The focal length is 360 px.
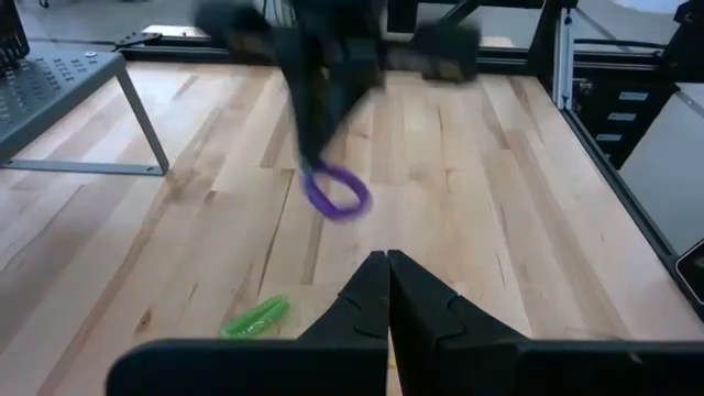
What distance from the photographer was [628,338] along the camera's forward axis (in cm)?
27.3

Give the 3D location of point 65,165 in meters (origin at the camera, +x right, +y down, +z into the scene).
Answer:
(-0.344, -0.043, 0.419)

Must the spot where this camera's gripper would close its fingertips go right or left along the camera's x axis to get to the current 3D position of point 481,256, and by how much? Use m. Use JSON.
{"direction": "right", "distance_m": 0.107}

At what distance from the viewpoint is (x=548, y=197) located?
389 mm

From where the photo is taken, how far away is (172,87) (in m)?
0.566

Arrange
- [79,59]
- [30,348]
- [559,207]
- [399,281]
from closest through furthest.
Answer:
[399,281], [30,348], [79,59], [559,207]

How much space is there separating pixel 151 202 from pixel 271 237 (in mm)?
144

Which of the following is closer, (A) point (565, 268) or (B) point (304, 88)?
(B) point (304, 88)

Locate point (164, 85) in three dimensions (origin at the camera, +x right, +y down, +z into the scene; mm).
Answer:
(-307, -188, 572)

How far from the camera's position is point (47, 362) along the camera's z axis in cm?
25.6

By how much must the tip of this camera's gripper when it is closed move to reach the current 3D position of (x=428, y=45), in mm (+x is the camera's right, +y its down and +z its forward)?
(34, -112, 101)

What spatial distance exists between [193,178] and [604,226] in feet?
1.458

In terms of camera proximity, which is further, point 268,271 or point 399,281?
point 268,271

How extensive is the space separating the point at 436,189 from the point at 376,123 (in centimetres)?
14.8

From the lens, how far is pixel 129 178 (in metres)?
0.406

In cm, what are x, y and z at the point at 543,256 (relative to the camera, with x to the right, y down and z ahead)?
(17.6, 5.1, 33.0)

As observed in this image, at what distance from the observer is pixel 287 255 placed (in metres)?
0.328

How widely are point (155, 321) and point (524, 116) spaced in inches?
20.31

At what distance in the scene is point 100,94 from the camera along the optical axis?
0.550 meters

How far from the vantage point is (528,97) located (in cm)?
55.7

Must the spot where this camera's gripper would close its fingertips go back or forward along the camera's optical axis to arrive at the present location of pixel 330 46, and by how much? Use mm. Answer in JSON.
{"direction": "forward", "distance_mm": 104}

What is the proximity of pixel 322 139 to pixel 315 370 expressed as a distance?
20.1 cm

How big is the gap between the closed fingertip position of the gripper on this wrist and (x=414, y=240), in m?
0.239

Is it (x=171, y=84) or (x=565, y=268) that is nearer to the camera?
(x=565, y=268)

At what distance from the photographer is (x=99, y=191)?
0.388 metres

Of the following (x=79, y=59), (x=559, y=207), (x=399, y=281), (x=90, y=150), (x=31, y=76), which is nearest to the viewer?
(x=399, y=281)

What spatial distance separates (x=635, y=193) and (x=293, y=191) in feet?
1.247
